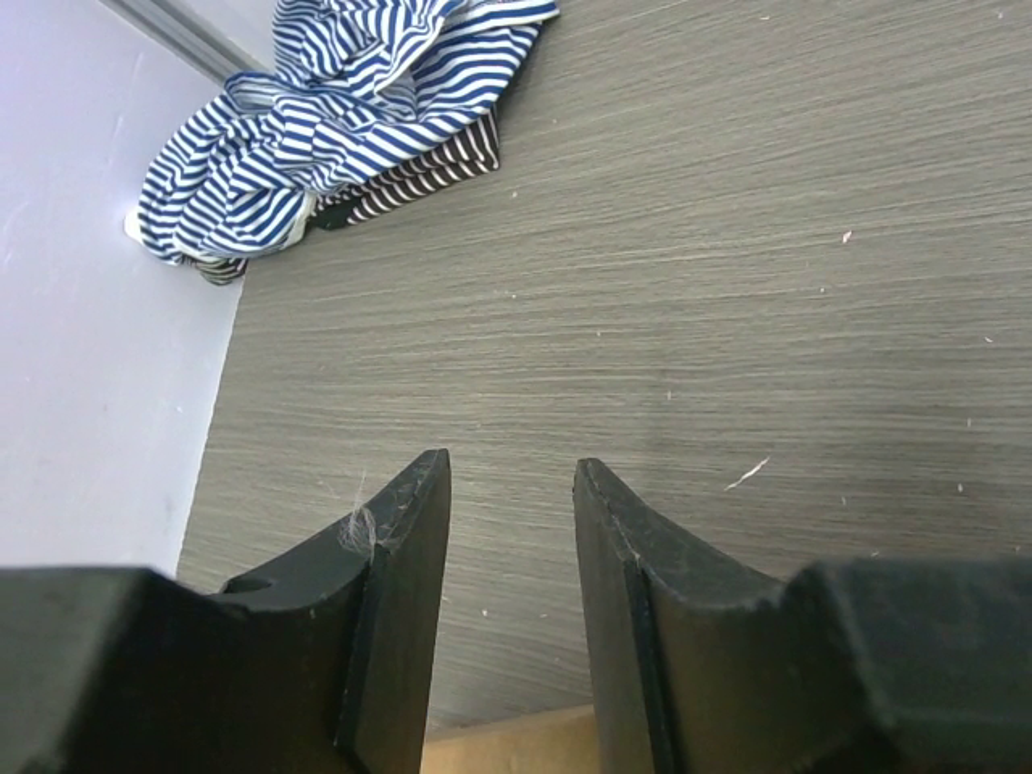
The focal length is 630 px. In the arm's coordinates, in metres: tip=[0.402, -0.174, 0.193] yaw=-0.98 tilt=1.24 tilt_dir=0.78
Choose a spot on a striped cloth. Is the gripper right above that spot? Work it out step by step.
Striped cloth: at (378, 79)
Spot straight below the gripper: (691, 527)
Offset right in the image: about -0.159 m
Offset up in the image: about 0.278 m
Image right, in the arm's axes = (cos(yaw), sin(yaw)) = (cos(-0.98), sin(-0.98)) = (0.557, -0.830)
Image up, in the arm's axes = (-sin(yaw), cos(yaw)) = (0.830, 0.557)
Move = offset right * image right + offset up * image up = -0.159 * (0.557, -0.830) + 0.278 * (0.830, 0.557) = (0.142, 0.287) m
New position = tip + move = (0.402, -0.174) + (0.142, 0.287) = (0.544, 0.113) m
Distance to move = sqrt(0.142^2 + 0.287^2) = 0.320 m
Lined up (within 0.02 m)? 0.320 >= 0.02, so no
